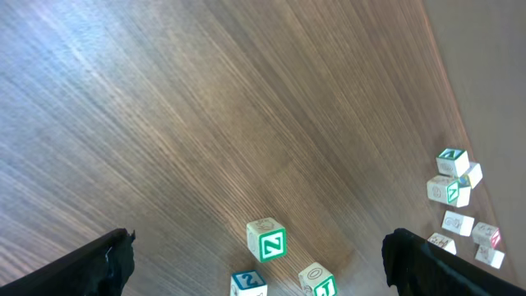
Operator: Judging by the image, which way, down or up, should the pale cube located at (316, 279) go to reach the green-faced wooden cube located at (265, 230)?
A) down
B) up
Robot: B)
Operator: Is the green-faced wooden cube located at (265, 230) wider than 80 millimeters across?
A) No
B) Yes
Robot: A)
